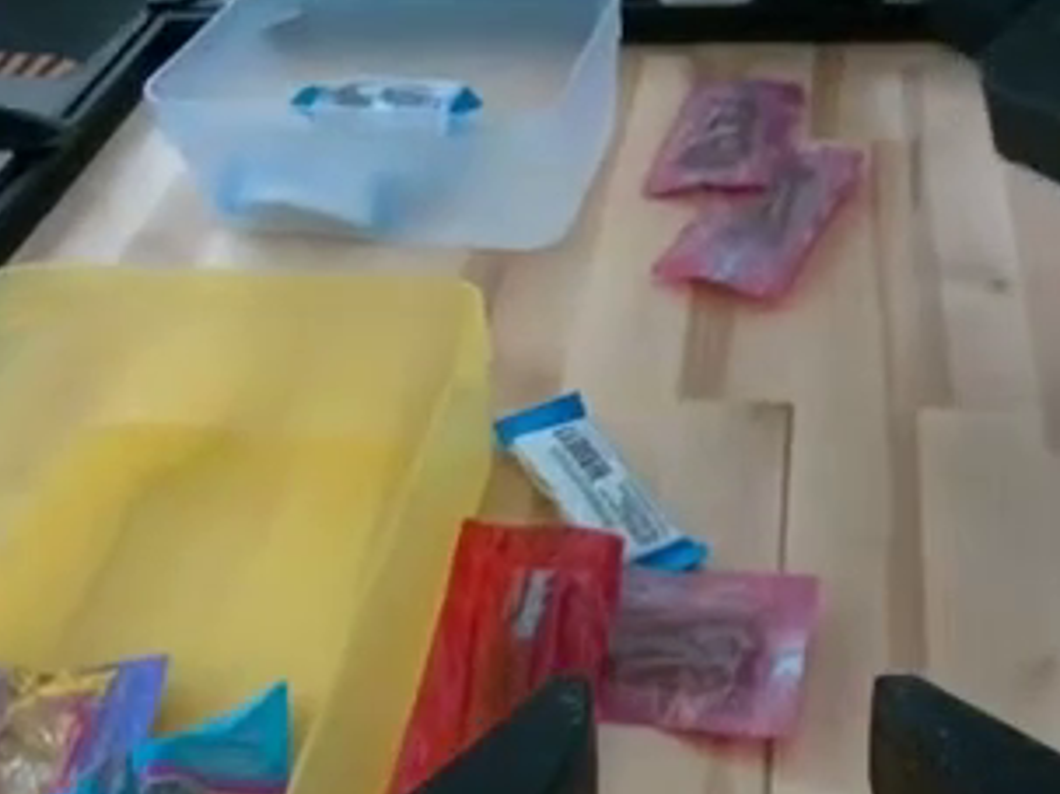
Not the length, the width: how wide is the pink packet at (x=711, y=624)? Measure in cm. Format: JSON
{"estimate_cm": 5.7}

What is the distance between the camera and the red packet at (x=526, y=617)? Measure in cm. Format: JSON
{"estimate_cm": 33.7}

